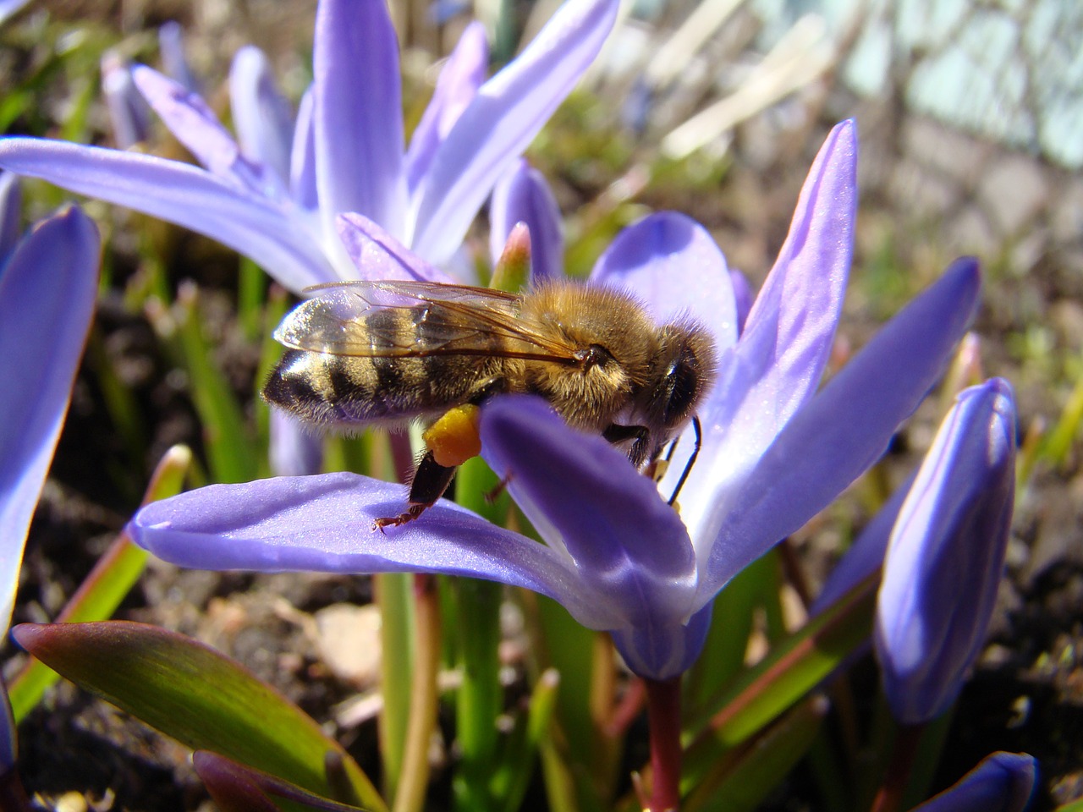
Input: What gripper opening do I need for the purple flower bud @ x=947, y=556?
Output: 0.4 cm
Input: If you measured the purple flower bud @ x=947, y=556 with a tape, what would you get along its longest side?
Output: 1.1 cm
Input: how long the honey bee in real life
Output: 1.4 cm
